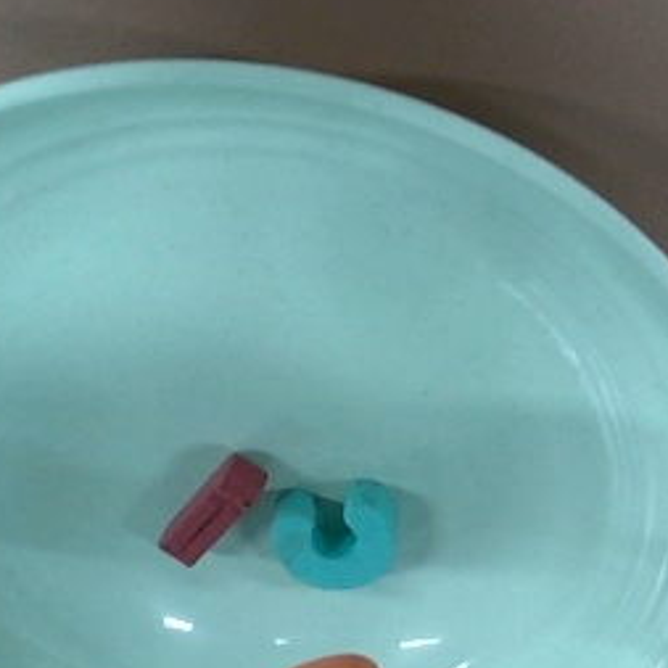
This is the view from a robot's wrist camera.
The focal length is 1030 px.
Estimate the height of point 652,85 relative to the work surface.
0.0in.
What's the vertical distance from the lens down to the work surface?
6.7in.
